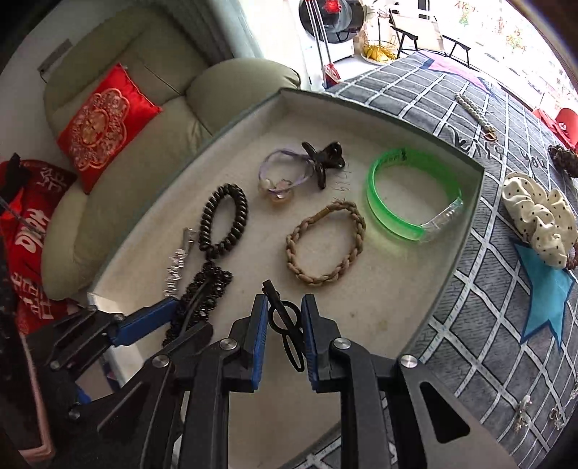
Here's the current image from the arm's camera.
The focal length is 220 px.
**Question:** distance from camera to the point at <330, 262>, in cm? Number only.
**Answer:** 14.1

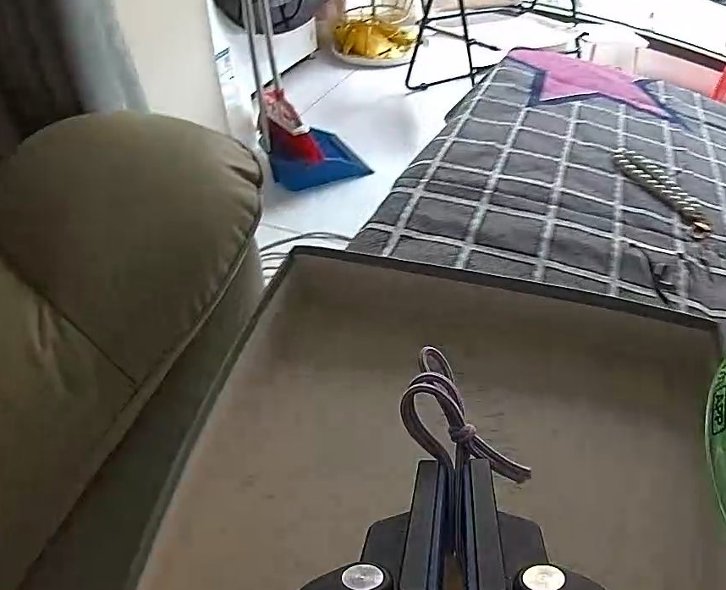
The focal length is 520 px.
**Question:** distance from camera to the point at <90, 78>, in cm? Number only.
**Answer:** 67.9

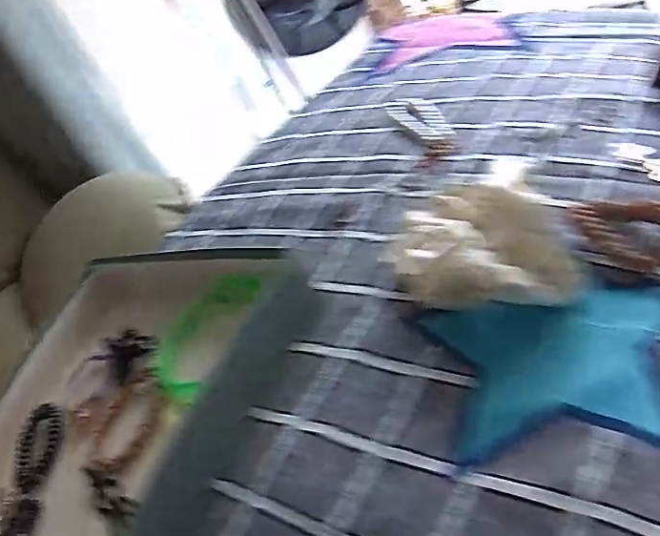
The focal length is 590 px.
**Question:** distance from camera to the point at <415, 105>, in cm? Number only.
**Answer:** 42.5

